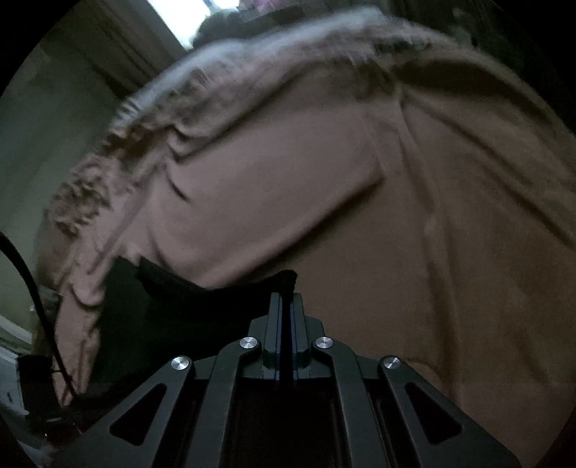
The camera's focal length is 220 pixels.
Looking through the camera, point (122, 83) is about 1.015 m away.
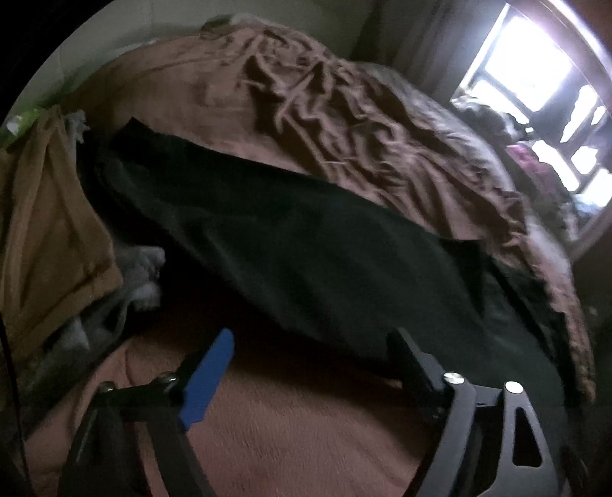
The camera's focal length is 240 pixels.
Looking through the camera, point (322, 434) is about 0.112 m away.
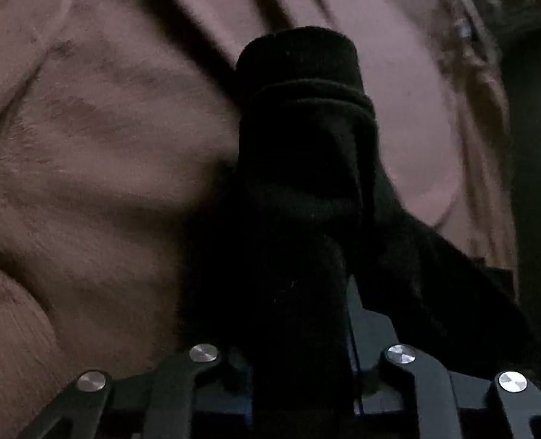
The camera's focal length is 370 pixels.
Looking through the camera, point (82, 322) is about 0.093 m away.
